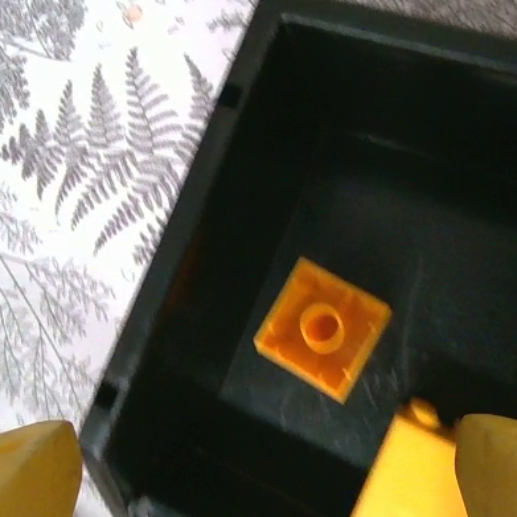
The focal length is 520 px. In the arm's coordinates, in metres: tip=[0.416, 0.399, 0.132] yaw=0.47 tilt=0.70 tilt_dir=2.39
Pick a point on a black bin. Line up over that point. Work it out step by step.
Black bin: at (232, 193)
Going straight down, the gripper lands at: (345, 397)
Offset right in the image: about -0.022 m
Offset up in the image: about 0.063 m
Image right, in the arm's axes = (cos(yaw), sin(yaw)) = (cos(0.47), sin(0.47)) = (0.892, 0.453)
Image up, in the arm's axes = (-sin(yaw), cos(yaw)) = (-0.453, 0.892)
Move = offset right * image right + offset up * image up = -0.022 * (0.892, 0.453) + 0.063 * (-0.453, 0.892) = (-0.048, 0.046) m
Target = tip + move = (0.416, 0.399) + (-0.048, 0.046) = (0.368, 0.445) m
Length of the move = sqrt((-0.048)^2 + 0.046^2) = 0.066 m
Already lined up (within 0.02 m)? 0.066 >= 0.02, so no
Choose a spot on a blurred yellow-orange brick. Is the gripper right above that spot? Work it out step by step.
Blurred yellow-orange brick: at (406, 497)
Going straight down, the gripper lands at: (345, 397)
Offset right in the image: about 0.022 m
Offset up in the image: about -0.028 m
Image right, in the arm's axes = (cos(yaw), sin(yaw)) = (cos(0.47), sin(0.47)) = (0.892, 0.453)
Image up, in the arm's axes = (-sin(yaw), cos(yaw)) = (-0.453, 0.892)
Move = offset right * image right + offset up * image up = 0.022 * (0.892, 0.453) + (-0.028) * (-0.453, 0.892) = (0.032, -0.015) m
Target = tip + move = (0.416, 0.399) + (0.032, -0.015) = (0.448, 0.384) m
Length of the move = sqrt(0.032^2 + (-0.015)^2) = 0.035 m
Lined up (within 0.02 m)? 0.035 >= 0.02, so no
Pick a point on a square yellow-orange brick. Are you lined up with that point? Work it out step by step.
Square yellow-orange brick: at (321, 328)
Going straight down, the gripper lands at: (345, 397)
Offset right in the image: about 0.000 m
Offset up in the image: about 0.024 m
Image right, in the arm's axes = (cos(yaw), sin(yaw)) = (cos(0.47), sin(0.47)) = (0.892, 0.453)
Image up, in the arm's axes = (-sin(yaw), cos(yaw)) = (-0.453, 0.892)
Move = offset right * image right + offset up * image up = 0.000 * (0.892, 0.453) + 0.024 * (-0.453, 0.892) = (-0.011, 0.021) m
Target = tip + move = (0.416, 0.399) + (-0.011, 0.021) = (0.405, 0.420) m
Length of the move = sqrt((-0.011)^2 + 0.021^2) = 0.024 m
Lined up (within 0.02 m)? 0.024 >= 0.02, so no
